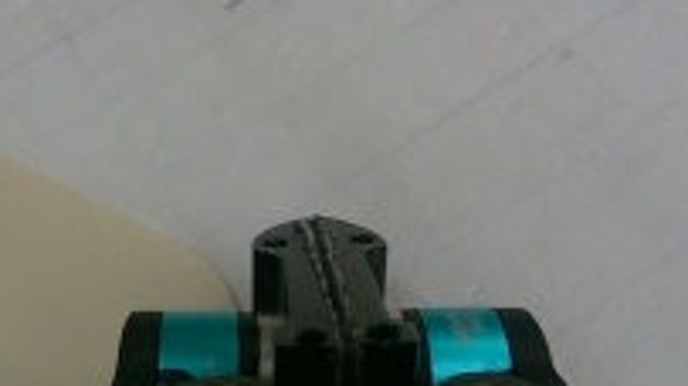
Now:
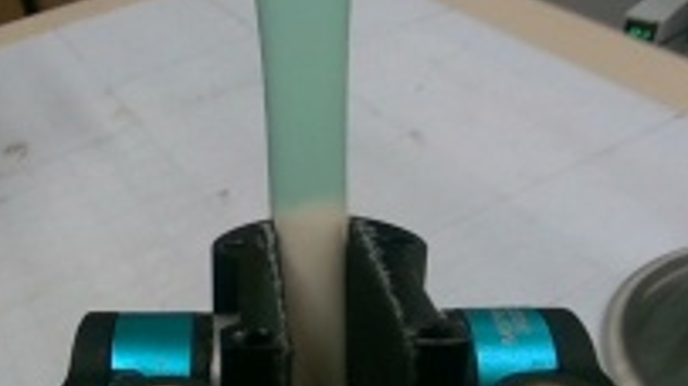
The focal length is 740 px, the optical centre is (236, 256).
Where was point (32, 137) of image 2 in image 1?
out of view
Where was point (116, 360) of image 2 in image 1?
on the gripper
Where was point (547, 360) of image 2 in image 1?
on the gripper
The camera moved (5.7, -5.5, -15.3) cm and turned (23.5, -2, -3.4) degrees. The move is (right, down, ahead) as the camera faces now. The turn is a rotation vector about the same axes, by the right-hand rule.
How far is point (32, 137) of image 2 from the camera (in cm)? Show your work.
Match in image 1: out of view, so can't triangulate
Depth by eye ≈ 49.5 cm
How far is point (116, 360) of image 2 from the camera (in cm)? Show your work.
Match in image 1: it moves with the camera, so can't triangulate
Depth by eye ≈ 8.1 cm
